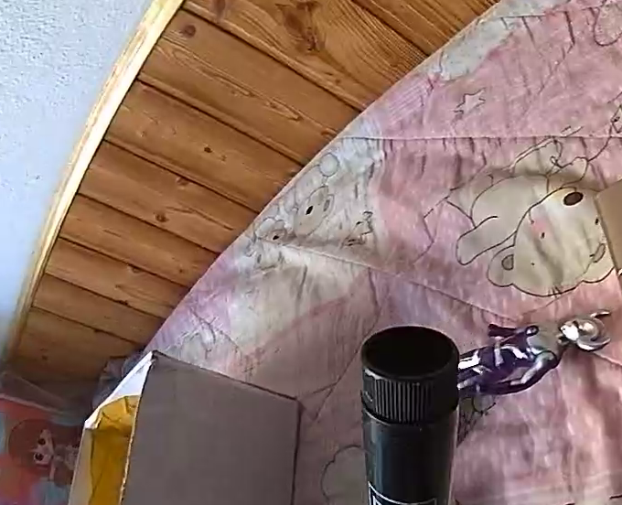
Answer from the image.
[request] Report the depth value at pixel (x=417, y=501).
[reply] 7.8 centimetres.
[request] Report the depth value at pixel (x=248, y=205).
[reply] 65.3 centimetres.
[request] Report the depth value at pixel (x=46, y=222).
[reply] 68.6 centimetres.
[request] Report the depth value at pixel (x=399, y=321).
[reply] 34.7 centimetres.
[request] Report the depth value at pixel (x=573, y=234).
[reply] 26.0 centimetres.
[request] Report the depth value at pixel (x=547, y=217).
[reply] 27.9 centimetres.
